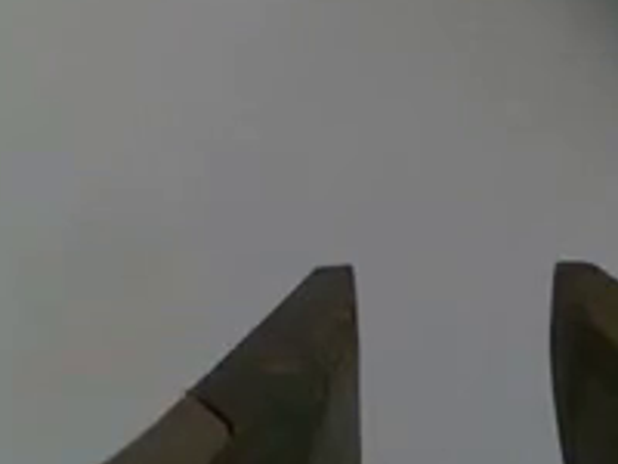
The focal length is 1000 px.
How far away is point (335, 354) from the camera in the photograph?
0.275 ft

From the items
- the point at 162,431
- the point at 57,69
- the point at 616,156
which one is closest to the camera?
the point at 162,431

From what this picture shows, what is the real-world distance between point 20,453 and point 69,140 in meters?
0.084

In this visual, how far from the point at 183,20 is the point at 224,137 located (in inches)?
1.42

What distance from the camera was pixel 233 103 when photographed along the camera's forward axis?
274mm

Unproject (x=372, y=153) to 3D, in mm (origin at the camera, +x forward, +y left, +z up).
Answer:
(265, -17, 21)

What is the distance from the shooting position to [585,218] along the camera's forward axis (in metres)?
0.253

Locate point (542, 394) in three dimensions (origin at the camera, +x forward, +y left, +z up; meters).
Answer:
(0.249, -0.058, -0.040)

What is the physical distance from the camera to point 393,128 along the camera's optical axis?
265 millimetres

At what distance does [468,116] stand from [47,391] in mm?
132

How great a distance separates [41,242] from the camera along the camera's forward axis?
10.97 inches

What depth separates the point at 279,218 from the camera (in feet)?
0.877

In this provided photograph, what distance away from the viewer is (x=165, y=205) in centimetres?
27.4

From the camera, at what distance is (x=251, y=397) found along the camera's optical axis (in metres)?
0.076

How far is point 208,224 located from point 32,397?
65 millimetres

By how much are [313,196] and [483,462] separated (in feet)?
0.262

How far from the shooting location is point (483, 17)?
26.5 cm

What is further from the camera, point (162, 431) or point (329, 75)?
point (329, 75)

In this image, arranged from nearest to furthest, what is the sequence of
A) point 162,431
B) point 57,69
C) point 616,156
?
point 162,431 < point 616,156 < point 57,69

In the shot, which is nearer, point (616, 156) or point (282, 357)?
point (282, 357)

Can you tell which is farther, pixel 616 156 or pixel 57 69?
pixel 57 69

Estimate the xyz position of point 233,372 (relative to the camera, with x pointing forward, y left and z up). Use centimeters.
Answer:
(8.1, 0.6, -1.1)
